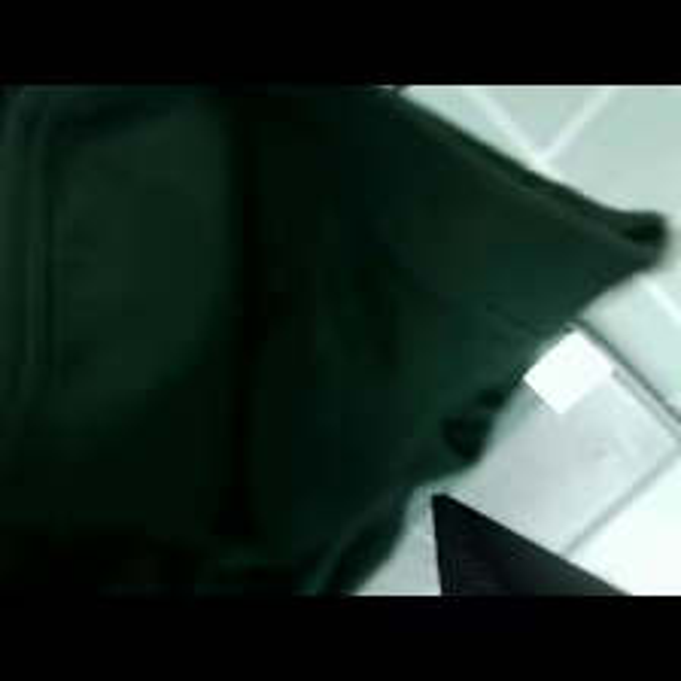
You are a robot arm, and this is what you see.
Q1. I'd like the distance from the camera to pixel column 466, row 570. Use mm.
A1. 170mm.

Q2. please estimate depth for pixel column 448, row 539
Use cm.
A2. 18.2cm.

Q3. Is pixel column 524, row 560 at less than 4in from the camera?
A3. No.

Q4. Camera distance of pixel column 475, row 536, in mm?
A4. 165mm.

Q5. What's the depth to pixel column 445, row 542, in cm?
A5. 18.4cm.

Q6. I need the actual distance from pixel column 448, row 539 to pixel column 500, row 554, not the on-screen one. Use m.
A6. 0.031m.

